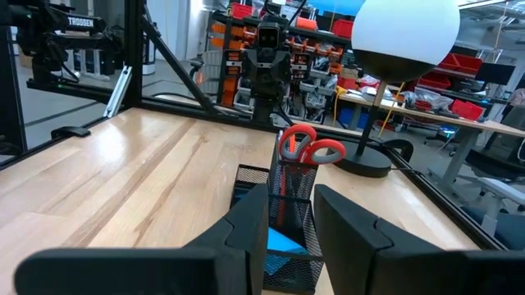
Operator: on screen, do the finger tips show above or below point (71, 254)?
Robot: The finger tips appear above point (71, 254) in the picture.
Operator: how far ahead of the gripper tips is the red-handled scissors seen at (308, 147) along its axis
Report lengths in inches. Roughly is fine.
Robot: Roughly 8 in ahead of the tips.
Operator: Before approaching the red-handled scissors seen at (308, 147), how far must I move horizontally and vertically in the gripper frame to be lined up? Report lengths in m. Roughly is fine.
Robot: It's 0.04 m right and 0.05 m down.
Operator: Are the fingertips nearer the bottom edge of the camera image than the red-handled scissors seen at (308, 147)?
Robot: Yes.
